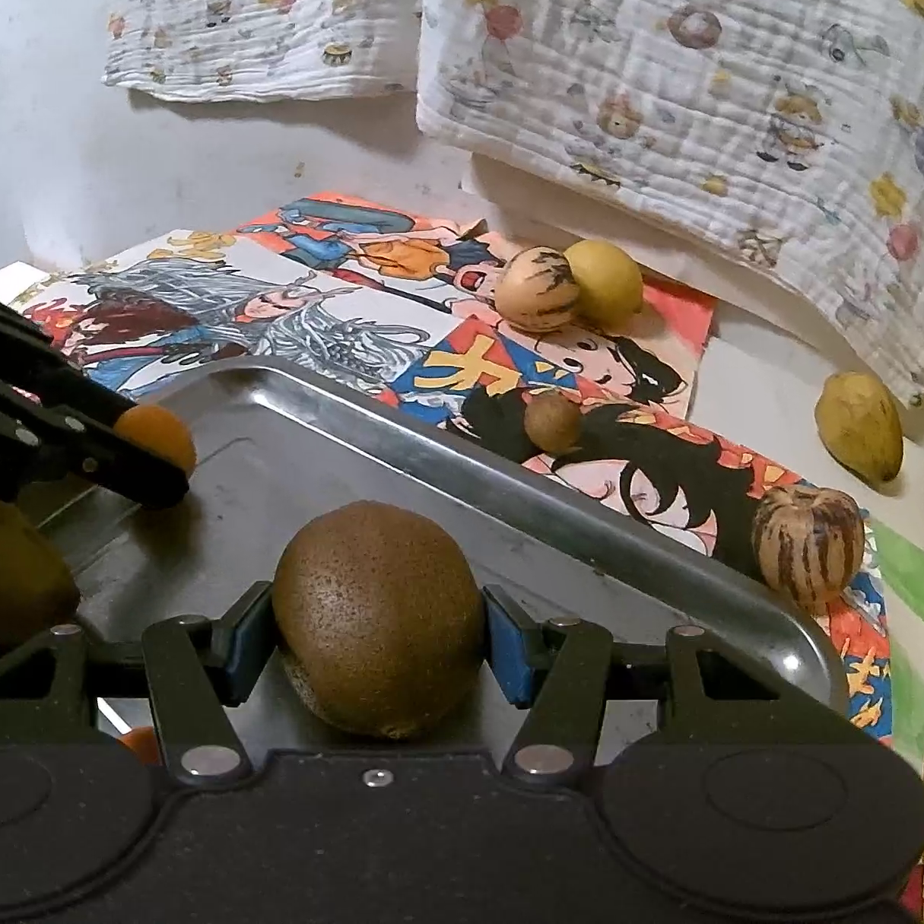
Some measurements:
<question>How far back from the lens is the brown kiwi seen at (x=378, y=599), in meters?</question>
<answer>The depth is 0.118 meters.</answer>
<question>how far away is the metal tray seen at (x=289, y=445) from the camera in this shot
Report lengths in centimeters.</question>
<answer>It's about 24.1 centimeters away.</answer>
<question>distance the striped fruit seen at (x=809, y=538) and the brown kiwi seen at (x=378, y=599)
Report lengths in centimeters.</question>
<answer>Estimated: 16.5 centimeters.</answer>
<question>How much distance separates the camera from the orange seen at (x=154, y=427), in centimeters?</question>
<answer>Depth: 19.4 centimeters.</answer>
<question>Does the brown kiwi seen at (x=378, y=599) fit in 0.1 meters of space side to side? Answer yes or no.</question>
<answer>yes</answer>
